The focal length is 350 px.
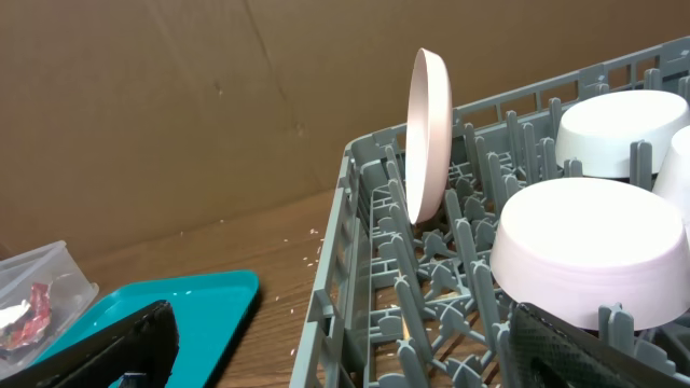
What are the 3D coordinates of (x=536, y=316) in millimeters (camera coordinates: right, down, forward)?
(47, 30, 84)

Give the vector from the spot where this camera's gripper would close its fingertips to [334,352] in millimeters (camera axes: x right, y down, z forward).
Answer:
(-4, 70, 134)

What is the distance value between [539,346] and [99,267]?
83.4 centimetres

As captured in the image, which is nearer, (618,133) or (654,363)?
(654,363)

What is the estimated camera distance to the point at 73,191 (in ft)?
2.277

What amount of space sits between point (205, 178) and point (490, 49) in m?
0.534

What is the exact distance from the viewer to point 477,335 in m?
0.271

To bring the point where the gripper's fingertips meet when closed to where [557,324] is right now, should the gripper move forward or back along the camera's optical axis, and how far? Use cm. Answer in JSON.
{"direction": "back", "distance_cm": 1.7}

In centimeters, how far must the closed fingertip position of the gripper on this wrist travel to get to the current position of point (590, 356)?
5.6

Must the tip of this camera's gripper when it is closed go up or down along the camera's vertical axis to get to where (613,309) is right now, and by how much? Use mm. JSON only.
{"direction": "down", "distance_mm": 24}

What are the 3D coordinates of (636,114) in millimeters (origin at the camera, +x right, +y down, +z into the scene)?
(273, -72, 320)

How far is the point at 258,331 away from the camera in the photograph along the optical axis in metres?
0.380

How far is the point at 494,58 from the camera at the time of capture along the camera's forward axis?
0.532 metres

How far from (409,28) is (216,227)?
0.492 m

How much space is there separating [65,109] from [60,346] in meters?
0.400

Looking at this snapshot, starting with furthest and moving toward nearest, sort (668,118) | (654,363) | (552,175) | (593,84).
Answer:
(593,84), (552,175), (668,118), (654,363)

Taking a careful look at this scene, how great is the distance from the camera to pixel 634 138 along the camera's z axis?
30.5 cm

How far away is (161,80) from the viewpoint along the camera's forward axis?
0.579 metres

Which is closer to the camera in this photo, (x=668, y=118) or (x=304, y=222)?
(x=668, y=118)

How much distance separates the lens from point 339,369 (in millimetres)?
227

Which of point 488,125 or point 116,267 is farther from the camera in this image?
point 116,267

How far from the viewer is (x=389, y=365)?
11.20 inches

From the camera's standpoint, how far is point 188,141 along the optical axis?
626mm

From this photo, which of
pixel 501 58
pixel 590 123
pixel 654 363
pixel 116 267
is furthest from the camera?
pixel 116 267

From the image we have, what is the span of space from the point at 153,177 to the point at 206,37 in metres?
0.287

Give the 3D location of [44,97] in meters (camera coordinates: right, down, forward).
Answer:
(-0.522, -0.168, 0.608)

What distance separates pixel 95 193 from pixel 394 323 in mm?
675
